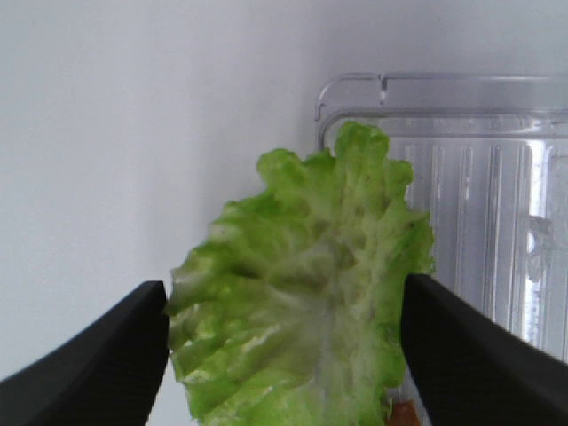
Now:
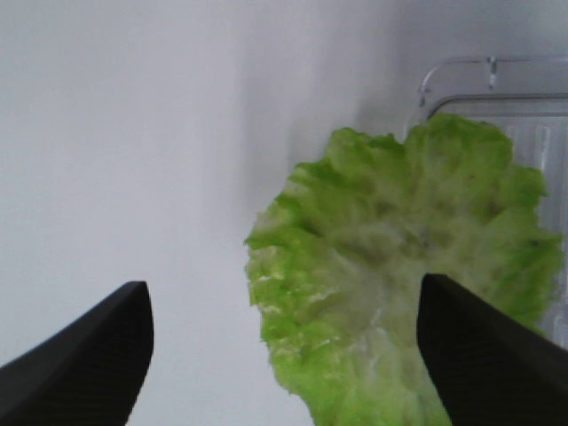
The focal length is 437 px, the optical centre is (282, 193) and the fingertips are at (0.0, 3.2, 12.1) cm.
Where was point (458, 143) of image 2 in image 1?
[356, 148]
